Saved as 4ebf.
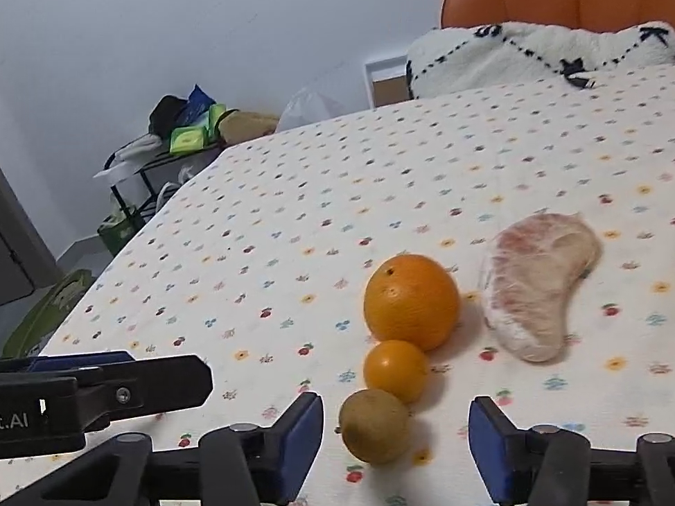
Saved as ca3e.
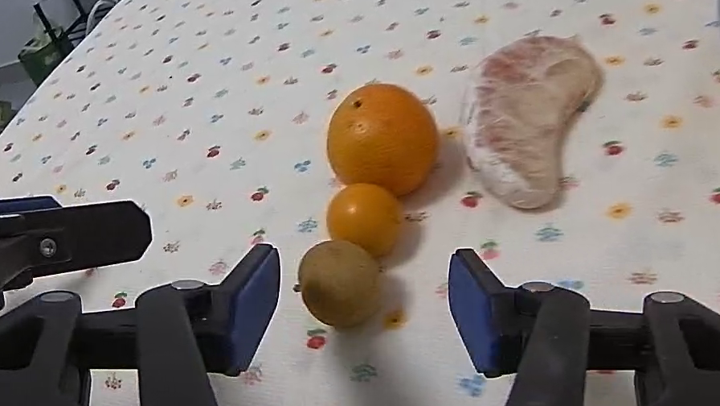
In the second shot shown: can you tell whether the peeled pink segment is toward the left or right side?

Right

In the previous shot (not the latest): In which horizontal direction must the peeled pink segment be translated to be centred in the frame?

Left

